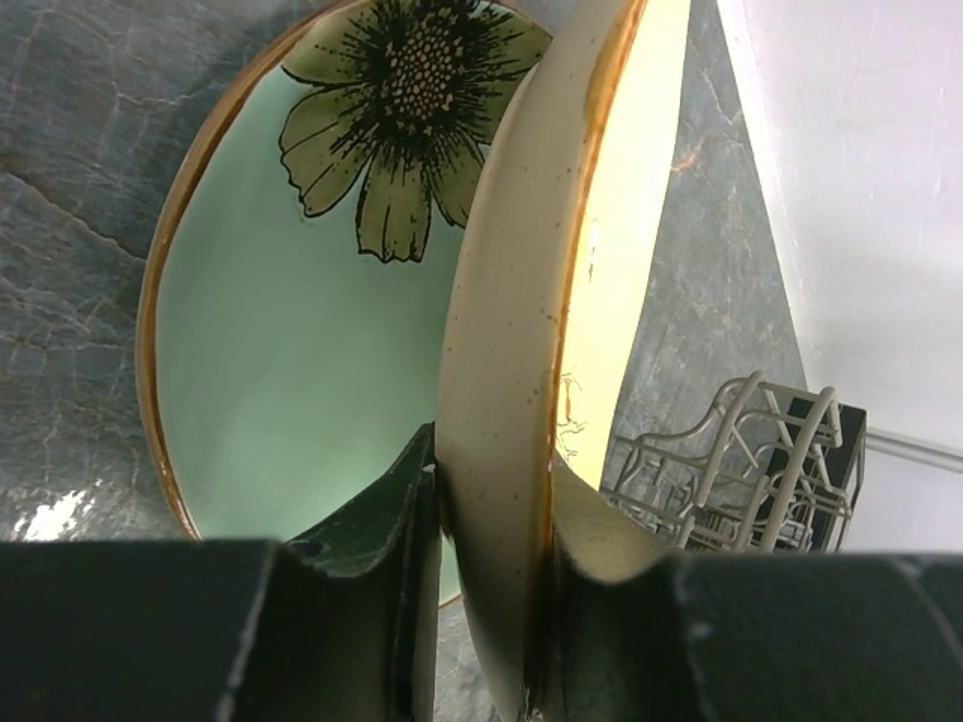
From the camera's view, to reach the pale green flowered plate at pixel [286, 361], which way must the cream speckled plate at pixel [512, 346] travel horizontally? left
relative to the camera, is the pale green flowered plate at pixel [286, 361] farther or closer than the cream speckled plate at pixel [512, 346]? farther
